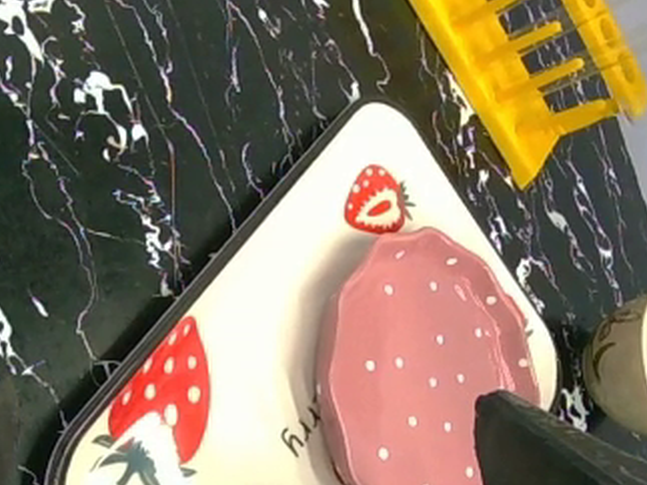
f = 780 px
The gripper must shift which way to line up with the pink plate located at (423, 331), left or right? Tell me briefly.
Right, no doubt.
is the strawberry tray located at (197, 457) on the gripper's right side
No.
how far ahead of the gripper tips is the pink plate along its axis
Tell me briefly.
The pink plate is 22.2 centimetres ahead.
How far must you still advance to be level with the strawberry tray? Tell me briefly.
Approx. 10.5 centimetres.
